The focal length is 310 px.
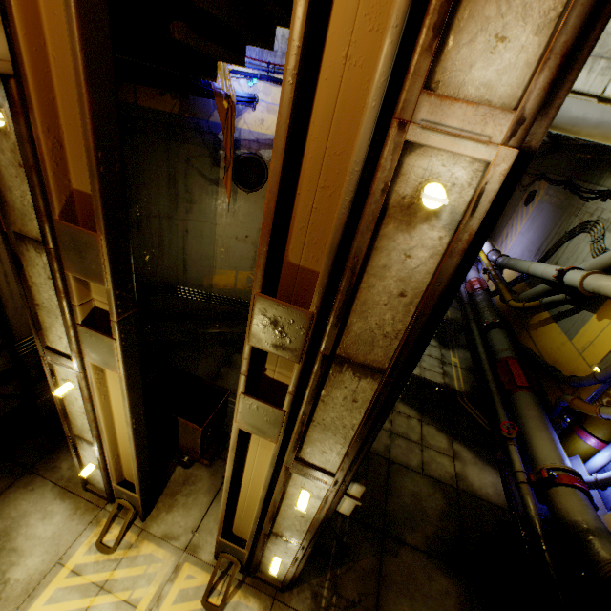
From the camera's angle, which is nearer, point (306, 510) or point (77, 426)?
point (306, 510)

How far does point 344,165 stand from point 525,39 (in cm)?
90

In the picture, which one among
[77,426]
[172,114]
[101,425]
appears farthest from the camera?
[172,114]

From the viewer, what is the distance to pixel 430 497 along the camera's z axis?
6.22m

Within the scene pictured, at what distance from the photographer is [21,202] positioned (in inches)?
101

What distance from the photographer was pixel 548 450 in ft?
23.0

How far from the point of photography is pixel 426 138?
1470 mm

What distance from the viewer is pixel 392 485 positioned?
6270mm

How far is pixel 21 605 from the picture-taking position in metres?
3.88

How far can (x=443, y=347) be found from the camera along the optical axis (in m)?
11.0

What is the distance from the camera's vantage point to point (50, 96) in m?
2.07

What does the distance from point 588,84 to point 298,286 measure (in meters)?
6.82

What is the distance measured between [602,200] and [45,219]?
1405cm

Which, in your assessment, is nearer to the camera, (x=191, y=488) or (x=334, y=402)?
(x=334, y=402)

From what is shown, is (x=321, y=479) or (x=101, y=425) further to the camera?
(x=101, y=425)

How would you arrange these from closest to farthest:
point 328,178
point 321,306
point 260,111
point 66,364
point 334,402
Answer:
1. point 328,178
2. point 321,306
3. point 334,402
4. point 66,364
5. point 260,111

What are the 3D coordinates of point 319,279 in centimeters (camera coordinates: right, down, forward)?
(9, -17, 196)

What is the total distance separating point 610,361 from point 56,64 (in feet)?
36.5

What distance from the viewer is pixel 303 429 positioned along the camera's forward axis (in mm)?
2695

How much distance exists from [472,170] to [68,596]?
21.3ft

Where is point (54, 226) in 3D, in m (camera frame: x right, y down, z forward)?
(-2.02, -0.63, 2.46)

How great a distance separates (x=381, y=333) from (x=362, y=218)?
2.63 ft

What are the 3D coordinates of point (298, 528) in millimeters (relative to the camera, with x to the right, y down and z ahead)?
(-85, 2651, 3633)
